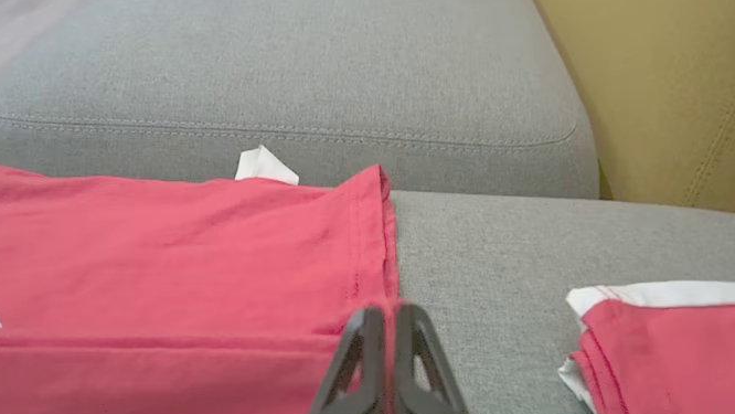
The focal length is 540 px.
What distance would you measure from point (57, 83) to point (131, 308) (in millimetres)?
334

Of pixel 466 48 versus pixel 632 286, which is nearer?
pixel 632 286

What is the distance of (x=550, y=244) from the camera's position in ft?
0.88

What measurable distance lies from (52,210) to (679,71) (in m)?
0.44

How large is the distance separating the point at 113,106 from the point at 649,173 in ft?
1.46

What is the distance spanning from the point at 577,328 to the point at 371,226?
0.10m

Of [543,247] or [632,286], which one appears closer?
[632,286]

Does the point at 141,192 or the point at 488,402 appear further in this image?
the point at 141,192

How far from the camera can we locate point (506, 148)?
431 mm

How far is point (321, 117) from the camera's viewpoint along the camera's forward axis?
439 millimetres

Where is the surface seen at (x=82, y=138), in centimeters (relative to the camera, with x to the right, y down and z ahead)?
(-22.4, -5.3, 44.0)

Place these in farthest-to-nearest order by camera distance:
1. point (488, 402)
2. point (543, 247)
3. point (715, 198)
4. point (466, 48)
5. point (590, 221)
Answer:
1. point (466, 48)
2. point (715, 198)
3. point (590, 221)
4. point (543, 247)
5. point (488, 402)

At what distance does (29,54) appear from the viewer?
508mm

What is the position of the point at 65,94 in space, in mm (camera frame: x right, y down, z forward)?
(-243, -90, 456)

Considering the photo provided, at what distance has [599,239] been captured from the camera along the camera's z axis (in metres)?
0.28

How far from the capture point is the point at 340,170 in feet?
1.42

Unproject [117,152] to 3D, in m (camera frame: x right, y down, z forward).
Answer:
(-0.196, -0.041, 0.438)

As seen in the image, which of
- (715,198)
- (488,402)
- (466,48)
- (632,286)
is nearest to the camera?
(488,402)

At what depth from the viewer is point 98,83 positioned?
461mm

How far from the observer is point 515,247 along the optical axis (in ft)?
0.86

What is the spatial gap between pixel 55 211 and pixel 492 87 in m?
0.34

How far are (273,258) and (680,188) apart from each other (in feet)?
1.16

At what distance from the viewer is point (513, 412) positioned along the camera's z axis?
0.579 ft
